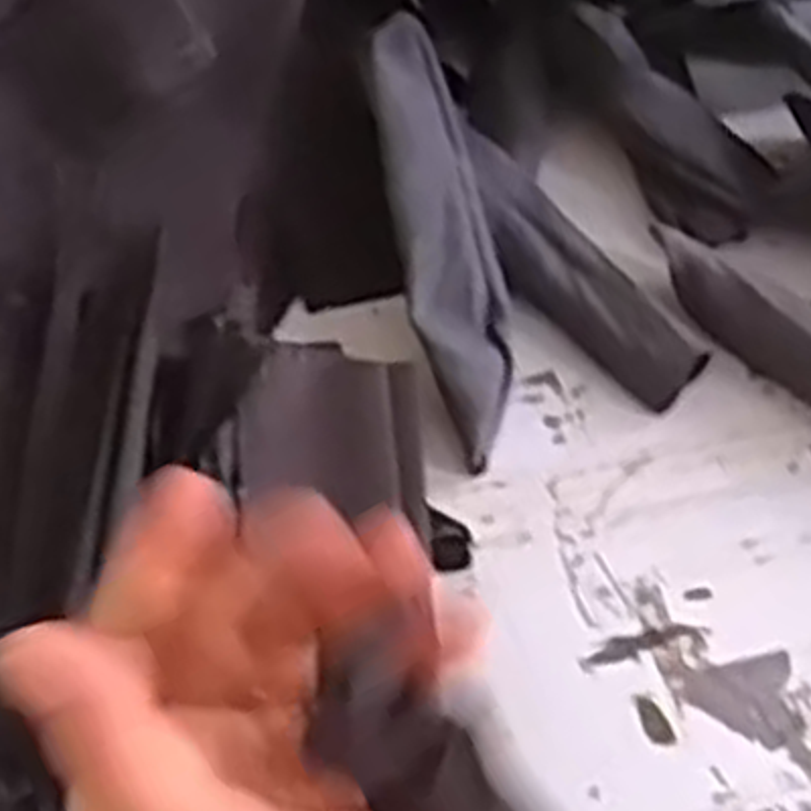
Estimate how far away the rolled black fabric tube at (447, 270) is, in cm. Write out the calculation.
Edges: (387, 17), (493, 448)
True span ≈ 16.9 cm
Span in the image = sqrt((493 - 387)^2 + (448 - 17)^2) = 444 px
Focal length ≈ 1480 px
Depth = focal length * true span / span in the image = 1480 * 16.9 / 444 = 56.3 cm
